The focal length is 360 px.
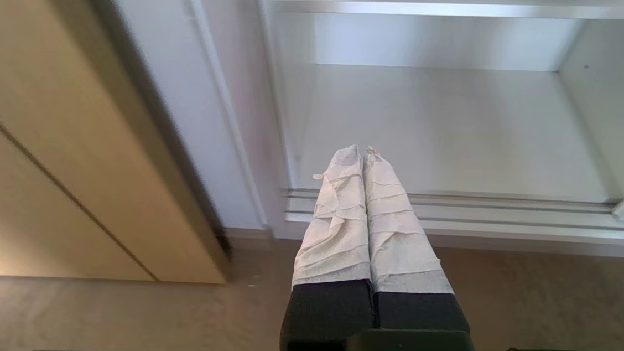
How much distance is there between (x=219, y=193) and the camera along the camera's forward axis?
0.69m

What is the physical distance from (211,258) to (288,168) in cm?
25.3

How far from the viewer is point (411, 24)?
102.5cm

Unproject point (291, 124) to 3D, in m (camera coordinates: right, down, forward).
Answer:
(-0.040, -0.102, 0.737)

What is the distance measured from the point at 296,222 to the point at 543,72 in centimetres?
92.0

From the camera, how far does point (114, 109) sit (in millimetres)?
379

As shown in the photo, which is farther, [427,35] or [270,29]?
[427,35]

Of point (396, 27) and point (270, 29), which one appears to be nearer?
point (270, 29)

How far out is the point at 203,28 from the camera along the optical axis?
1.365 ft

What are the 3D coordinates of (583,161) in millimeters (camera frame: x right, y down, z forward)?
(683, -35, 874)

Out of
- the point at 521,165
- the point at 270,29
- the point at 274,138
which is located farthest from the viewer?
the point at 521,165

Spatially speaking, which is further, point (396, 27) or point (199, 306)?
point (396, 27)

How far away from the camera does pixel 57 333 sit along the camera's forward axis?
76.4cm

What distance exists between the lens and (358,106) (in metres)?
1.03

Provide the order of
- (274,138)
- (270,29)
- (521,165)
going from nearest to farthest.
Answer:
1. (270,29)
2. (274,138)
3. (521,165)

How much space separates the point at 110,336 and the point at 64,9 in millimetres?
683

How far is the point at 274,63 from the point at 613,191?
0.82m

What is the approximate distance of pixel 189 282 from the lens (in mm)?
792

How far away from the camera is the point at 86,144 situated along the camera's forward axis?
433mm

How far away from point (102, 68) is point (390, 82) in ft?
2.91

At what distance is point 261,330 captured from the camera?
2.437 feet

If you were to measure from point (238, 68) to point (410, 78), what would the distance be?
745mm

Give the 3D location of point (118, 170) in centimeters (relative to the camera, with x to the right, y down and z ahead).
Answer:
(-24.9, -0.7, 47.1)
